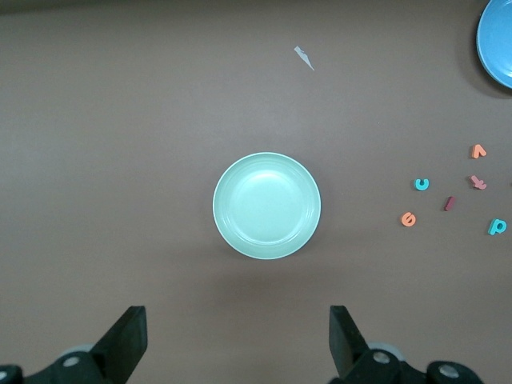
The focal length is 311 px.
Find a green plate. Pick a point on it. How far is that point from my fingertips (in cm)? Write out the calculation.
Where the fingertips would meet: at (239, 312), depth ≈ 16.4 cm
Green plate: at (266, 205), depth ≈ 58.3 cm
Forward = object depth - fingertip depth = 58.3 - 16.4 = 41.9 cm
Right of the fingertips ≈ 2.6 cm
Down from the fingertips ≈ -4.4 cm
Total distance = sqrt(forward^2 + right^2 + down^2) = sqrt(41.9^2 + 2.6^2 + (-4.4)^2) = 42.2 cm
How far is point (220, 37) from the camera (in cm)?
57.1
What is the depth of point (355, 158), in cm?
58.2
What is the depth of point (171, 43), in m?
0.573
